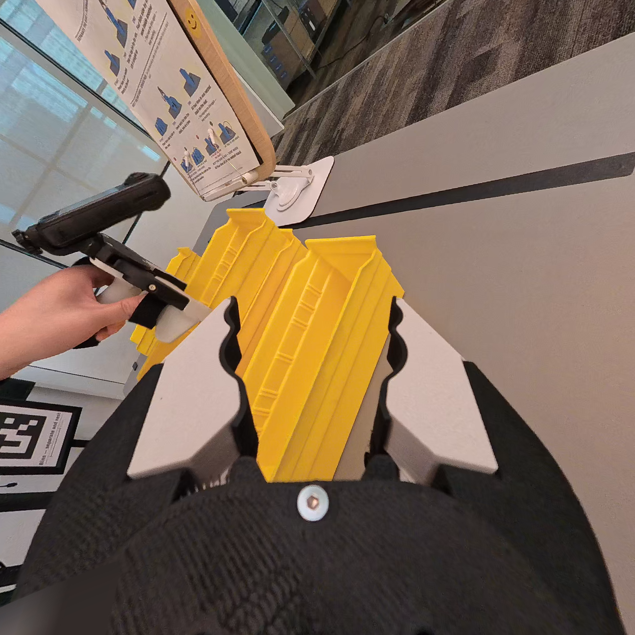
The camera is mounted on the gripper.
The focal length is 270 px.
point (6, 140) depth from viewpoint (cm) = 213.4
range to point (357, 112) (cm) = 213.2
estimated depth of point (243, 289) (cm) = 33.9
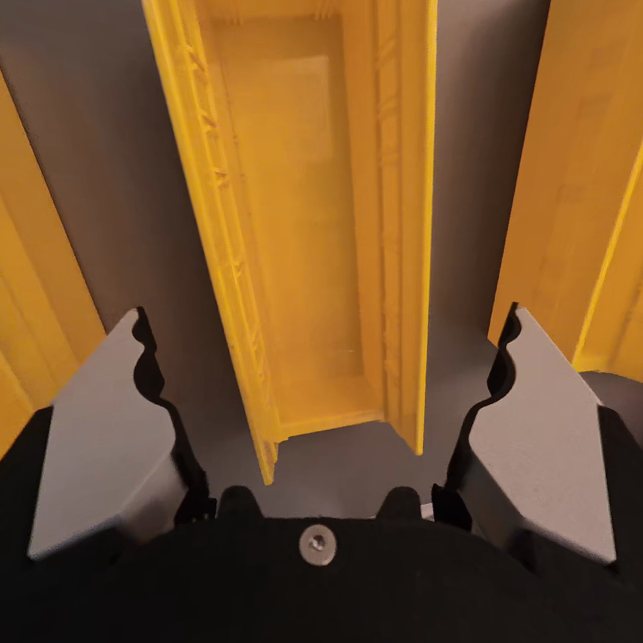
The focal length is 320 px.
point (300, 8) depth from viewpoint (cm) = 18.7
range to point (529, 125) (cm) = 23.2
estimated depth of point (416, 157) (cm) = 14.9
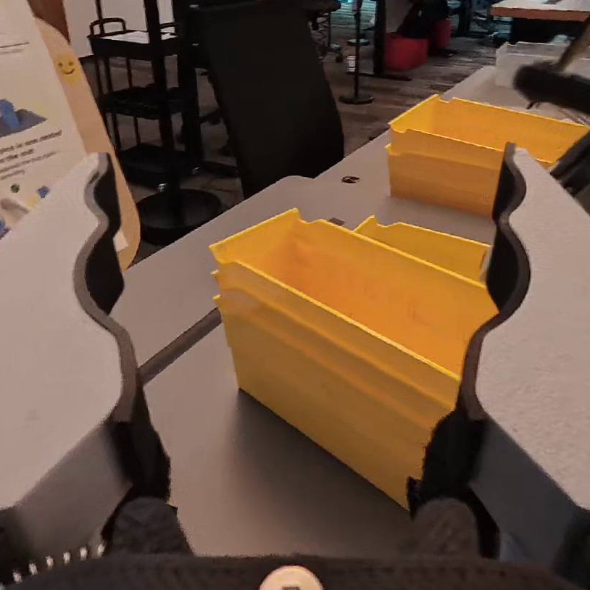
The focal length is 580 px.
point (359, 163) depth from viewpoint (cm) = 116.2
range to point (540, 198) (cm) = 10.6
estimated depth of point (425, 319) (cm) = 48.9
